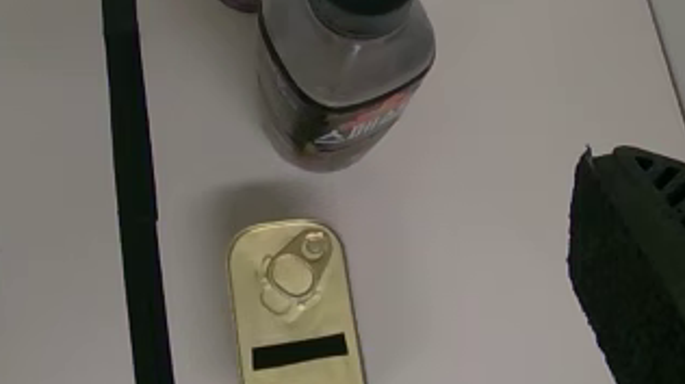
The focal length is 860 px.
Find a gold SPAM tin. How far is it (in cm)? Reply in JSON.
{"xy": [300, 337], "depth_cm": 38.3}
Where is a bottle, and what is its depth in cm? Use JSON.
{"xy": [345, 55], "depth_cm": 33.1}
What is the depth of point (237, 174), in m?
0.45
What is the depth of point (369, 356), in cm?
42.8
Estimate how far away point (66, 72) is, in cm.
45.8
